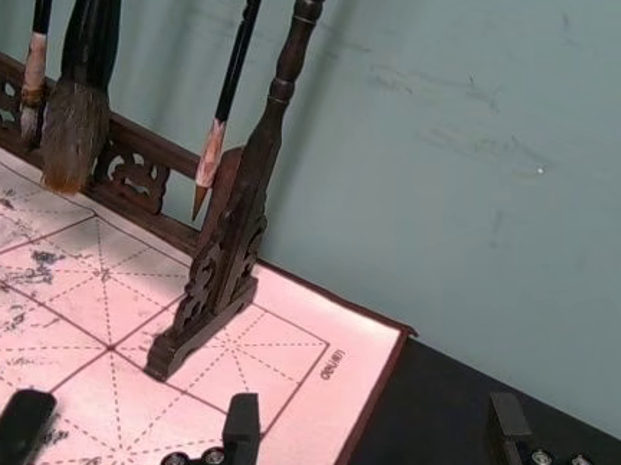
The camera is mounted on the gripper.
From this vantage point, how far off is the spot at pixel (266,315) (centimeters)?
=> about 38.9cm
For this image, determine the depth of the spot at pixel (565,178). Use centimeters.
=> about 36.1cm
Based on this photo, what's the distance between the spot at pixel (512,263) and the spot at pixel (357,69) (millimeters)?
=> about 172mm
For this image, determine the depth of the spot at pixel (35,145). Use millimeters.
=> about 359mm
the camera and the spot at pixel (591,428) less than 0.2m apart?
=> nope
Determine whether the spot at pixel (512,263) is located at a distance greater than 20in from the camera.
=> nope
